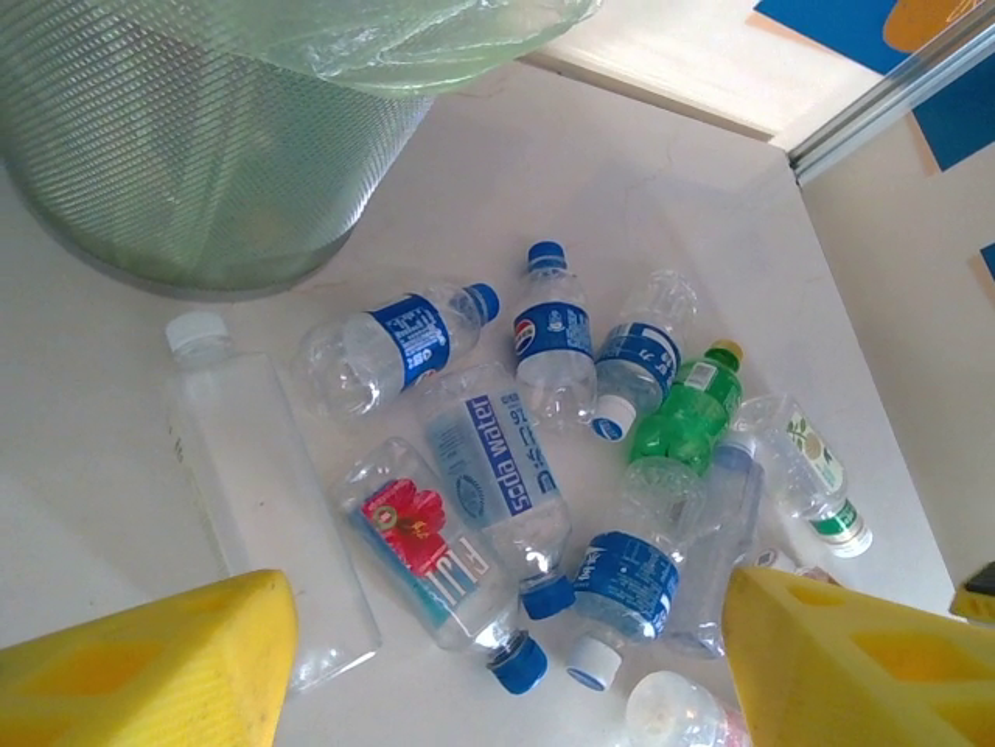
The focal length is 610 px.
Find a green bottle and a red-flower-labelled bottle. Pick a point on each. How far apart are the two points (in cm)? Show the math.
Green bottle: pixel (689, 424), depth ≈ 47.1 cm
Red-flower-labelled bottle: pixel (460, 592), depth ≈ 33.6 cm
Gap in the image plane ≈ 18.6 cm
Depth gap = 47.1 − 33.6 = 13.5 cm
Total distance = √(gap in the image plane² + depth gap²) = √(18.6² + 13.5²) = 23.0 cm
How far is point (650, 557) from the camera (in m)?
0.39
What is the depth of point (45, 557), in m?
0.30
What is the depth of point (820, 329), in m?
0.71
